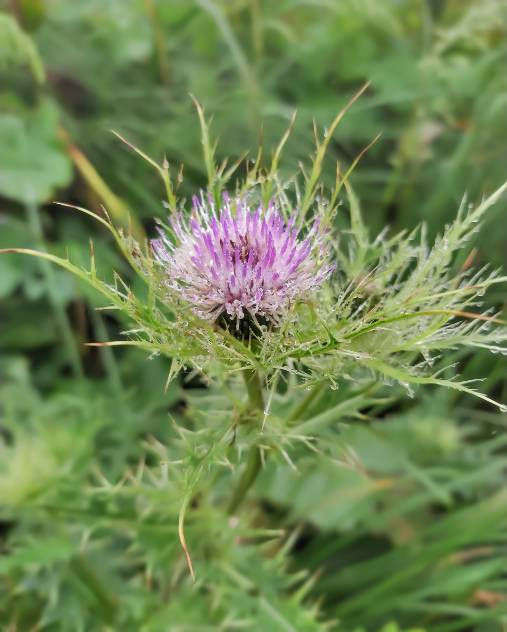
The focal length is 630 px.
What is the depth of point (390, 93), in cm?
25.0
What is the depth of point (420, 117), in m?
0.255
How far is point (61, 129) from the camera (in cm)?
26.1
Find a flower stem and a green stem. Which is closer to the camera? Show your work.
Flower stem: pixel (254, 448), depth ≈ 14.0 cm
Green stem: pixel (54, 291), depth ≈ 22.7 cm
Depths: 14.0 < 22.7
Closer: flower stem
